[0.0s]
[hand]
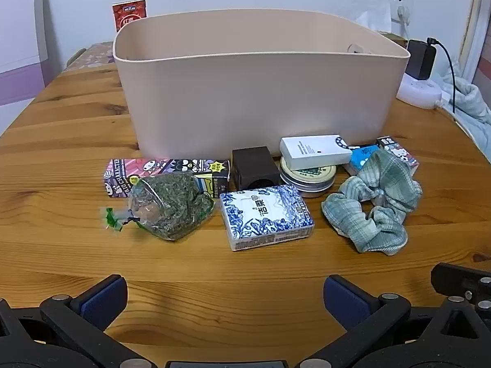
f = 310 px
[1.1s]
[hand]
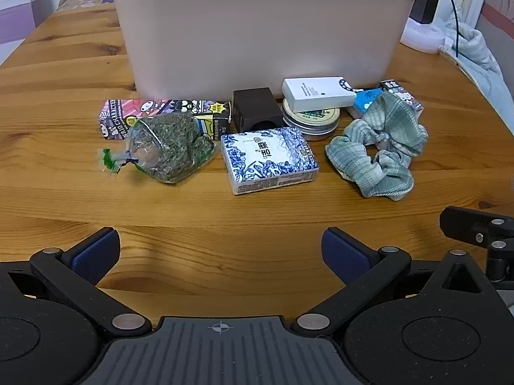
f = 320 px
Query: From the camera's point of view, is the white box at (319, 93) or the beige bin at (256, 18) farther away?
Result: white box
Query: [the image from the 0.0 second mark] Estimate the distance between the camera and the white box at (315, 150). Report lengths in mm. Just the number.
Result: 259
